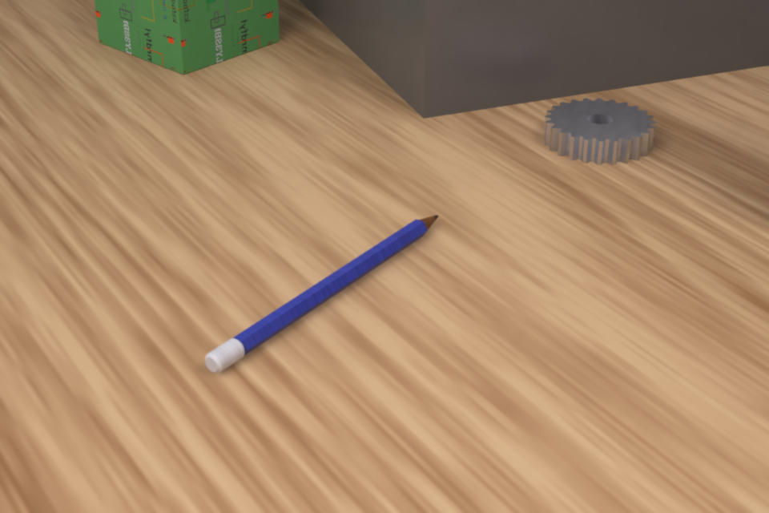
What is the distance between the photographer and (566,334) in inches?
17.83

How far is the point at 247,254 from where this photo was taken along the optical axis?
0.502m

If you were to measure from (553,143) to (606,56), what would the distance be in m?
0.082

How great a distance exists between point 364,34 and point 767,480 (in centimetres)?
36.8

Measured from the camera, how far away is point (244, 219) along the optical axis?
52.8 cm

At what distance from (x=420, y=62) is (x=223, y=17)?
124 millimetres

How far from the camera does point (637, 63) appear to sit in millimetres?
651

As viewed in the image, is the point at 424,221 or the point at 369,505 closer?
the point at 369,505

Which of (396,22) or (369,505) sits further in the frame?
(396,22)

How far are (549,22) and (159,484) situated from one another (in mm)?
334

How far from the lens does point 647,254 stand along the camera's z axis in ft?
1.652

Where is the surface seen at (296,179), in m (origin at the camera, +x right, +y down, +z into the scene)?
(-0.038, -0.033, 0.560)

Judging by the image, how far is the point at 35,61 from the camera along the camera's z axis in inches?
26.96

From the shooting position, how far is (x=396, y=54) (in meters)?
0.639

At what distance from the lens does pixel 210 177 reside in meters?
0.562

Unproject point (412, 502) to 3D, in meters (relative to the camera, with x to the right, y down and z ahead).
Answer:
(0.008, 0.071, 0.374)

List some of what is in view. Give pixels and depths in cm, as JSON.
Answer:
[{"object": "gear", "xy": [599, 131], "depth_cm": 57.8}]

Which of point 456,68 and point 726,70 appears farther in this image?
point 726,70
